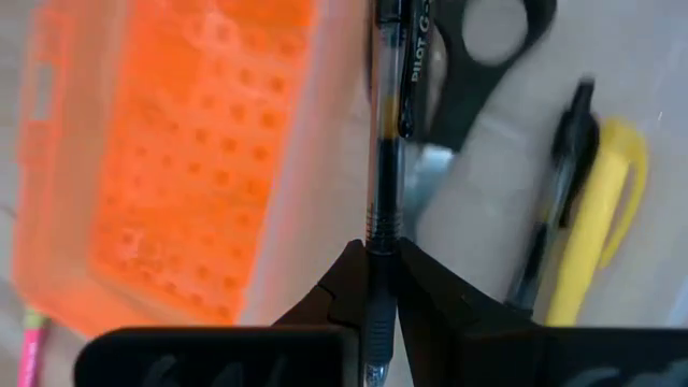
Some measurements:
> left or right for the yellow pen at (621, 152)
It's right for the yellow pen at (621, 152).
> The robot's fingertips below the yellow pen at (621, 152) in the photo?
Yes.
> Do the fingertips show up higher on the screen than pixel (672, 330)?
Yes.
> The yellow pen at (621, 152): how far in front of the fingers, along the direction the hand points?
1 in in the pointing direction.
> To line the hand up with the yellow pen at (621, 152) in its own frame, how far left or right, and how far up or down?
Move 3 in right and 1 in up.
